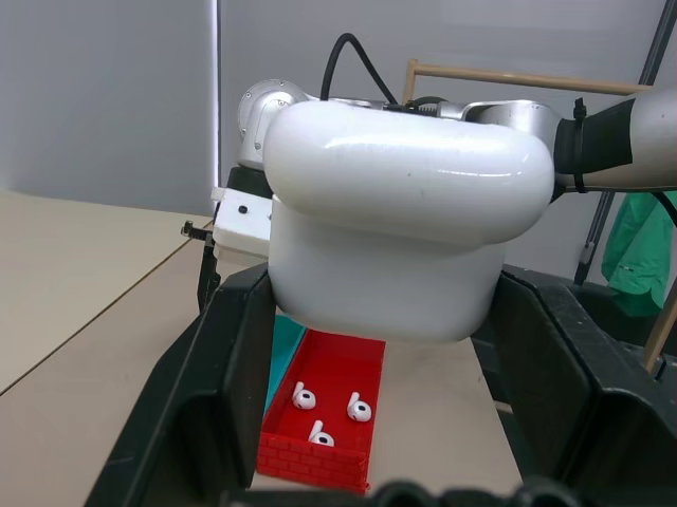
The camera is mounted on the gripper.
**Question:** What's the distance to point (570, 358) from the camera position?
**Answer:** 6.3cm from the camera.

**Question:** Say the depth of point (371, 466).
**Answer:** 25.6cm or so.

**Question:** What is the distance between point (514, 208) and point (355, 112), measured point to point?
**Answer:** Close to 3.2cm.

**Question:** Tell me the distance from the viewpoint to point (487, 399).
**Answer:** Roughly 32.4cm from the viewpoint.

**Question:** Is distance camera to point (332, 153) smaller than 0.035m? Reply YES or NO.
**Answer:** NO

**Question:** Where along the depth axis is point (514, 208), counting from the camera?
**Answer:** It's roughly 7.1cm from the lens.

